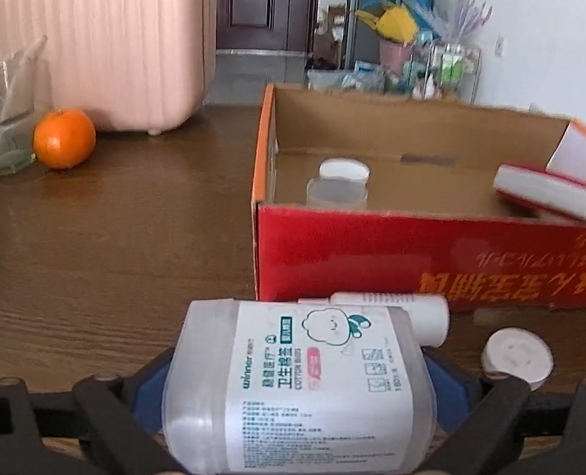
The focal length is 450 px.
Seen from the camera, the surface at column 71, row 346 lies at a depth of 8.8 inches.
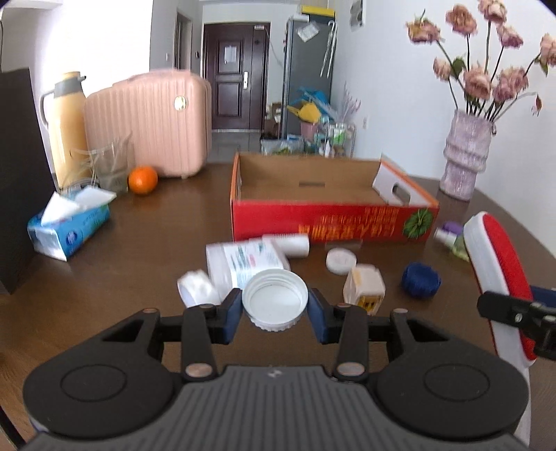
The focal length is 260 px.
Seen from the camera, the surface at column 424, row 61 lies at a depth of 37.8 inches.
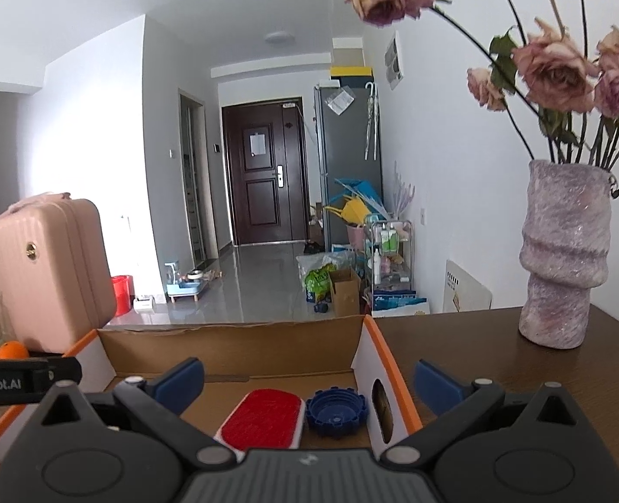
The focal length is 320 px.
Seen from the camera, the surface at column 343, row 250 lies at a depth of 108.6 inches.
